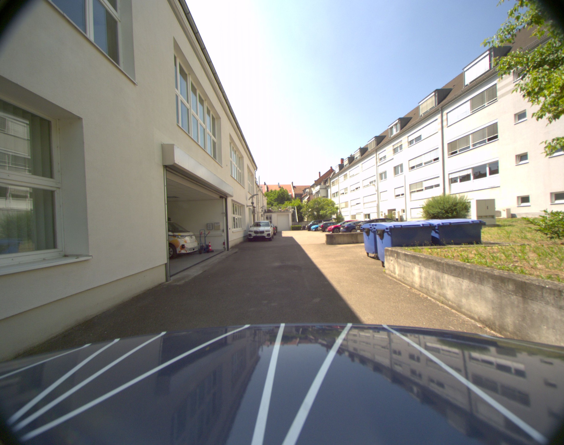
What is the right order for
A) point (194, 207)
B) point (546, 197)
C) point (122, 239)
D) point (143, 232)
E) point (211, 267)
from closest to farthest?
point (122, 239) → point (143, 232) → point (211, 267) → point (194, 207) → point (546, 197)

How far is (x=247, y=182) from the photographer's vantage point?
62.3 ft

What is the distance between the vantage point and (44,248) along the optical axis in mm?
3222

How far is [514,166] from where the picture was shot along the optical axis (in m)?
14.8

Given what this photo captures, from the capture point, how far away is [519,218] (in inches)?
573

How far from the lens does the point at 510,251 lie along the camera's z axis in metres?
4.88

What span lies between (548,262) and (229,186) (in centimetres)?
1232

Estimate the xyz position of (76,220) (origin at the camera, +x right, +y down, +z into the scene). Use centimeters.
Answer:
(-331, -7, 318)

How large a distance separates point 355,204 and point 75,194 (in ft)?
135

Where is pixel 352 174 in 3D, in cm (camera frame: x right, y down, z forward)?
(1427, -1023, 4067)

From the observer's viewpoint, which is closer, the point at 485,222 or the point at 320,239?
the point at 485,222

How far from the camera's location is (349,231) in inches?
755

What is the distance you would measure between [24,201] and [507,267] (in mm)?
7517

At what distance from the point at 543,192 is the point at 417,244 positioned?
1649 centimetres

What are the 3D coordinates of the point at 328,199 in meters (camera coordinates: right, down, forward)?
(11.18, -6.25, 49.07)

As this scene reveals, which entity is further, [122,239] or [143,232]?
[143,232]

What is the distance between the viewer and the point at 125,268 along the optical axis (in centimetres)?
406

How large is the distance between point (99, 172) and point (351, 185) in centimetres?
4230

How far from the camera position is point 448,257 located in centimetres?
446

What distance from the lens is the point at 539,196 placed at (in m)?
13.5

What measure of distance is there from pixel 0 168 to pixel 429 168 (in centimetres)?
2866

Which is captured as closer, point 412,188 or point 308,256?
point 308,256

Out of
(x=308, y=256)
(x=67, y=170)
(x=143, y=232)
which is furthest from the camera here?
(x=308, y=256)
